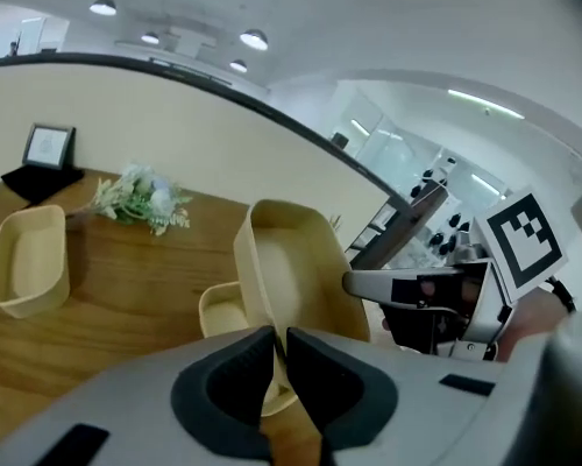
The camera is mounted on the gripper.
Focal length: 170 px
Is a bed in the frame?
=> Nope
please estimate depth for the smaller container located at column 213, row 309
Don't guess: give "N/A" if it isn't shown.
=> Approximately 0.22 metres
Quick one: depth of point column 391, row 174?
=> Approximately 3.30 metres
